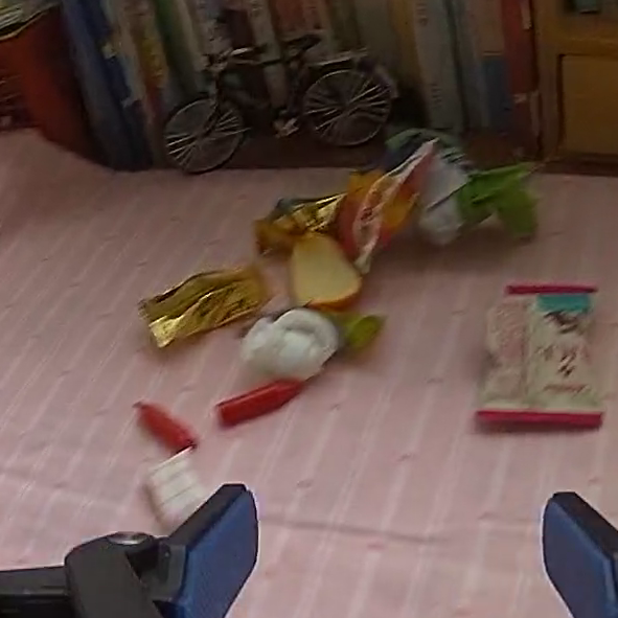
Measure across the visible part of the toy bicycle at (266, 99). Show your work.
True span: about 16.5 cm
Endpoints: (168, 117), (392, 78)
Apparent span = sqrt((392 - 168)^2 + (117 - 78)^2) = 227 px
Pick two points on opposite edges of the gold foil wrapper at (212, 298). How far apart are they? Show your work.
True span: about 7.4 cm
Endpoints: (145, 322), (264, 281)
Apparent span = sqrt((264 - 145)^2 + (322 - 281)^2) = 126 px
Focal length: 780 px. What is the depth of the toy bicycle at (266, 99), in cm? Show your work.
Depth = focal length * true span / apparent span = 780 * 16.5 / 227 = 56.7 cm
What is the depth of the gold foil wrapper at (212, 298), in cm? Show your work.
Depth = focal length * true span / apparent span = 780 * 7.4 / 126 = 45.8 cm
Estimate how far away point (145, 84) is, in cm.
56.1
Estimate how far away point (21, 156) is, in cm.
56.4
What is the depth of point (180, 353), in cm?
43.6
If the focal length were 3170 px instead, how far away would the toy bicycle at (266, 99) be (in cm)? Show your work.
Depth = focal length * true span / apparent span = 3170 * 16.5 / 227 = 230.4 cm
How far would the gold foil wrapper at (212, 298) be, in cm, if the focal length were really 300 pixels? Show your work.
Depth = focal length * true span / apparent span = 300 * 7.4 / 126 = 17.6 cm
